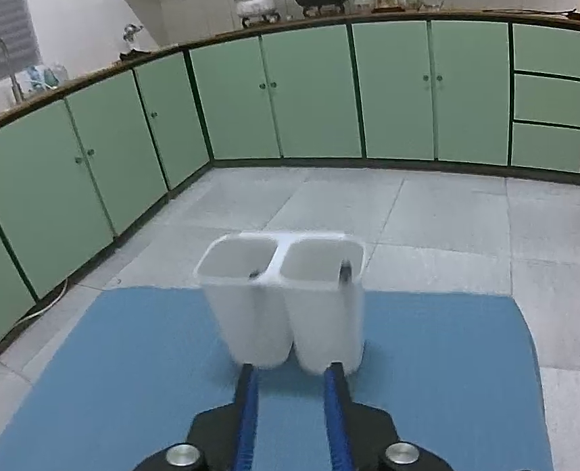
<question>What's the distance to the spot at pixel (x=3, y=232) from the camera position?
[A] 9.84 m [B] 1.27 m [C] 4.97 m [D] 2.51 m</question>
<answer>[B] 1.27 m</answer>
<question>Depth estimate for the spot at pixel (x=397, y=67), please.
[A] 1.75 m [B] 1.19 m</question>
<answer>[A] 1.75 m</answer>
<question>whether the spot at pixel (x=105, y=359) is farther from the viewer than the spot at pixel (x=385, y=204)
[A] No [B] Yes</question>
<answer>[A] No</answer>
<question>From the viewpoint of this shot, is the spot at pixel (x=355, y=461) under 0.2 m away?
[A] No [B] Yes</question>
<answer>[B] Yes</answer>
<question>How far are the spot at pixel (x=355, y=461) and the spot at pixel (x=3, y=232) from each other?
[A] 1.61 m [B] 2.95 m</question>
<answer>[A] 1.61 m</answer>
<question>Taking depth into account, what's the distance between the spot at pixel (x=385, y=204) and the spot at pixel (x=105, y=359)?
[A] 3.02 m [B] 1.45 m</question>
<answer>[B] 1.45 m</answer>
